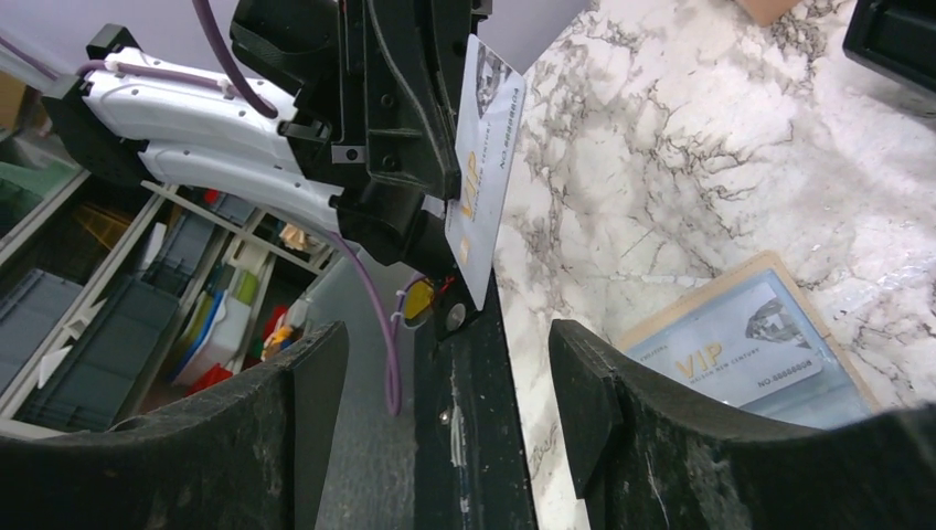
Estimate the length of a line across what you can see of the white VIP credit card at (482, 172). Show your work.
True size: about 8.3 cm
Endpoints: (468, 287), (498, 57)
Size in the image = sqrt((498 - 468)^2 + (287 - 57)^2) = 232 px
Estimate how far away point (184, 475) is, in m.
0.062
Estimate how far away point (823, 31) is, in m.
0.306
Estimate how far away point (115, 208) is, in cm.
230.9
